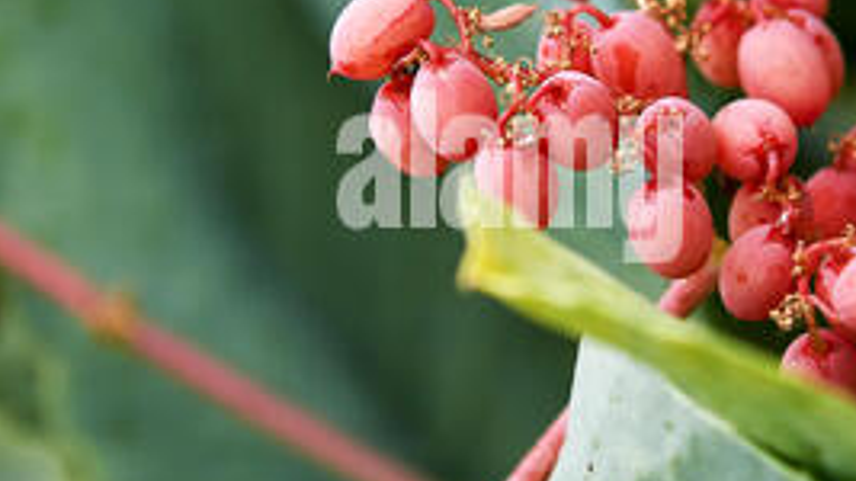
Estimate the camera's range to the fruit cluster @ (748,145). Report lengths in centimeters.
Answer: Roughly 26.7 cm from the viewpoint.
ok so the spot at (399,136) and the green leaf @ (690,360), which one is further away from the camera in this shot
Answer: I'd go with the spot at (399,136).
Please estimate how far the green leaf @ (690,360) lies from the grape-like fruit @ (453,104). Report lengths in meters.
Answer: I get 0.048 m.
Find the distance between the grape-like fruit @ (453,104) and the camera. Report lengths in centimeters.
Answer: Around 26.0 cm.
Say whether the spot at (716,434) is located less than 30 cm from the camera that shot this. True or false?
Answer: True
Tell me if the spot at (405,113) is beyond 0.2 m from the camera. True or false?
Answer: True
